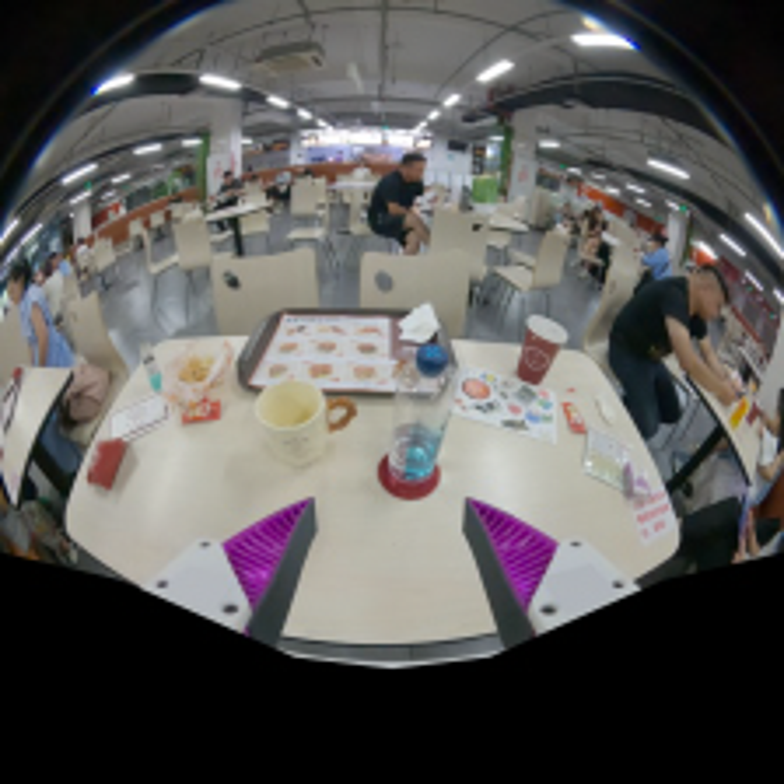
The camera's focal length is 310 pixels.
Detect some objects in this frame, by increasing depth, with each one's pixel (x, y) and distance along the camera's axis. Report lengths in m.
clear plastic bottle: [425, 404]; 0.286 m
red round coaster: [407, 491]; 0.412 m
cream mug: [292, 414]; 0.444 m
red sauce packet: [201, 411]; 0.479 m
food basket: [194, 376]; 0.507 m
red paper cup: [544, 337]; 0.519 m
red small box: [572, 414]; 0.544 m
colorful printed paper: [509, 404]; 0.555 m
colorful printed paper: [327, 351]; 0.623 m
white crumpled napkin: [418, 327]; 0.678 m
beige chair: [246, 292]; 0.822 m
beige chair: [386, 278]; 0.831 m
beige chair: [617, 288]; 1.187 m
beige chair: [467, 232]; 1.582 m
beige chair: [547, 271]; 1.742 m
beige chair: [162, 267]; 2.016 m

